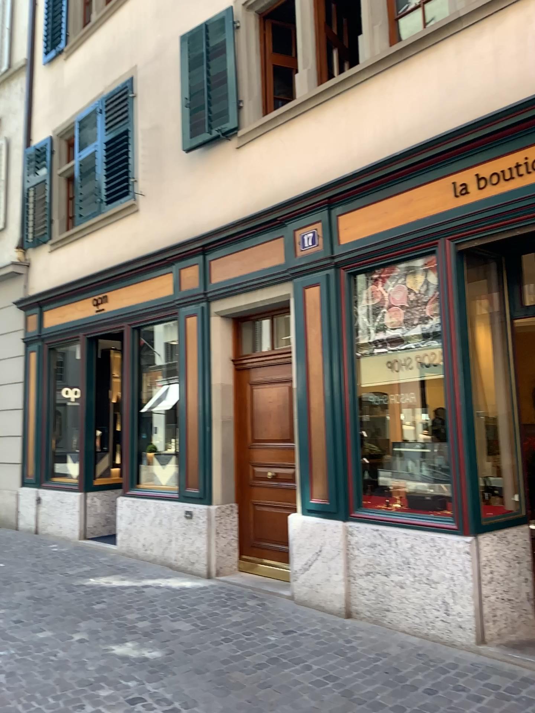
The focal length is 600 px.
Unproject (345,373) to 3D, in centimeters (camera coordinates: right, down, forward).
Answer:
(64, 16, 495)

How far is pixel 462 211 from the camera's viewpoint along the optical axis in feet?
13.7

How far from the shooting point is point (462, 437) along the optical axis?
4172 millimetres

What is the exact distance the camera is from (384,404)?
4914 mm

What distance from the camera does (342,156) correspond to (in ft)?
16.2

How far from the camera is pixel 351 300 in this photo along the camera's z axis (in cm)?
500

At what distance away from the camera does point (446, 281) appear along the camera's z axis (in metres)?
4.28

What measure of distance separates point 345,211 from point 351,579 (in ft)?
9.69

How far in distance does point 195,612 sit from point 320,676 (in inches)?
56.3

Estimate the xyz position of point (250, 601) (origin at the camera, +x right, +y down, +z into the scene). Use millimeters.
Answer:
(-149, 2073, 4988)

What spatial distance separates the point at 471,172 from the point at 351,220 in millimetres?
1046

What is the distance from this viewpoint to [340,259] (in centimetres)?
497

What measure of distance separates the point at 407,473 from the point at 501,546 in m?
0.89

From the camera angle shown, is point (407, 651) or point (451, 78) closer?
point (407, 651)

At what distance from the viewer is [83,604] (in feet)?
16.1

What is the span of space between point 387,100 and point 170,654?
4366 millimetres

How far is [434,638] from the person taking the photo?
161 inches

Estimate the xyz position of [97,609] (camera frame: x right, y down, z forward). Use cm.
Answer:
(-138, 206, 479)

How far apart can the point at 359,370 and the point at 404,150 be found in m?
1.76
